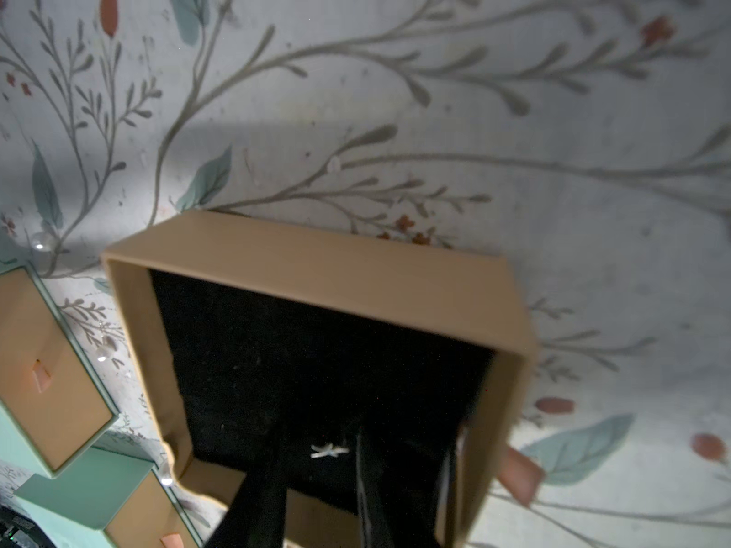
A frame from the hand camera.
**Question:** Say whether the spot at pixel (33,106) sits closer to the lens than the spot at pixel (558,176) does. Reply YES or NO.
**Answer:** NO

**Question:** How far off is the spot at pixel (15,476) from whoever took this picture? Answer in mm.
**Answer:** 279 millimetres

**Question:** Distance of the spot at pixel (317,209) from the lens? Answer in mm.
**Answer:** 81 millimetres

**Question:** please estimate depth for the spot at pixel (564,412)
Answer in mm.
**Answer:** 89 millimetres

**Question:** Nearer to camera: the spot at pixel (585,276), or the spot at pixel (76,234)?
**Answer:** the spot at pixel (585,276)

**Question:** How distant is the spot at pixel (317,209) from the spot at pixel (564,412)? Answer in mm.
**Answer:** 82 millimetres

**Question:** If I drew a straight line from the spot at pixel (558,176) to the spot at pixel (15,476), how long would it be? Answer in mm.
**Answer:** 508 millimetres

